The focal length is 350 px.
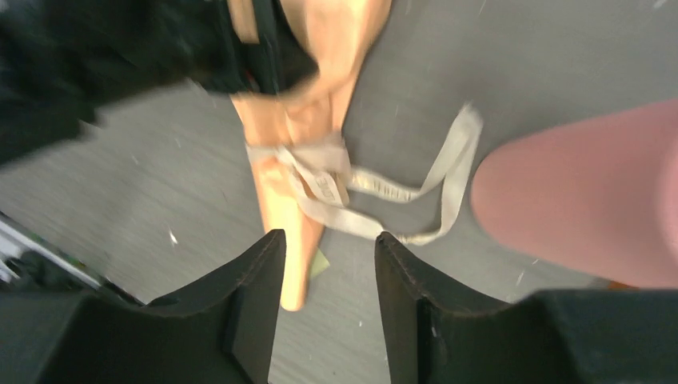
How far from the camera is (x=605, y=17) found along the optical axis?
14.58 inches

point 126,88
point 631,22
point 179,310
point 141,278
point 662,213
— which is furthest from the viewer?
point 141,278

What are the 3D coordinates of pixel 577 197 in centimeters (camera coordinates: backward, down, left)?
(-18.5, 0.0, -13.1)

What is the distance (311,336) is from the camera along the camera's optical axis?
1.407 ft

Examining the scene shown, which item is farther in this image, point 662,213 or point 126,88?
point 126,88

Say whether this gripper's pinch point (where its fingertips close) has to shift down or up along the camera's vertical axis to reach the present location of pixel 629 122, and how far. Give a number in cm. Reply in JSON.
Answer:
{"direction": "up", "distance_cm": 5.4}

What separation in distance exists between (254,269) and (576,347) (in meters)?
0.080

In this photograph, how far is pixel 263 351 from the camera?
0.109m

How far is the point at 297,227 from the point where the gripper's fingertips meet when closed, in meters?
0.232

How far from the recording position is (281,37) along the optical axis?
0.304m

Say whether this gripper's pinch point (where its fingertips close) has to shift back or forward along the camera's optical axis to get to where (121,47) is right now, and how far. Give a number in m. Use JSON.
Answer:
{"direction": "forward", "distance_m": 0.067}

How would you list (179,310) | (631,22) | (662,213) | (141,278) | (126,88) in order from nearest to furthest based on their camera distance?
(179,310) < (662,213) < (126,88) < (631,22) < (141,278)

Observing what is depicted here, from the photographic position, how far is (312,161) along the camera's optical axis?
36.3cm

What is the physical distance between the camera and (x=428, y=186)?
40.3cm

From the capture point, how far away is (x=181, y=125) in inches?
17.98

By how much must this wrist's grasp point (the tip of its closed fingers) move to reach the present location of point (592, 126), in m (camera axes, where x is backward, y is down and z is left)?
(-0.052, -0.059, -0.154)

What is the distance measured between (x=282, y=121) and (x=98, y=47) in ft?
0.581

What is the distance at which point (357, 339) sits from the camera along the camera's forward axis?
41.9 centimetres

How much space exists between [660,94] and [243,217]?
19.16 inches

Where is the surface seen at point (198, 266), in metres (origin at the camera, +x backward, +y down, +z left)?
(-0.455, 0.092, 0.180)

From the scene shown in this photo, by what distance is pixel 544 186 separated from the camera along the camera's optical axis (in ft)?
0.720

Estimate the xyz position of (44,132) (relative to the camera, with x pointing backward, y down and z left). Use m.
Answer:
(-0.203, -0.038, 0.173)

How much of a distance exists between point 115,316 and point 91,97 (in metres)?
0.234

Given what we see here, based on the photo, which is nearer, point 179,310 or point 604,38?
point 179,310

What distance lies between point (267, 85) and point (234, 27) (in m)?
0.051

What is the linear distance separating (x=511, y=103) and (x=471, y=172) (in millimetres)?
88

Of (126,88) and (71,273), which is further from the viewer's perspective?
(71,273)
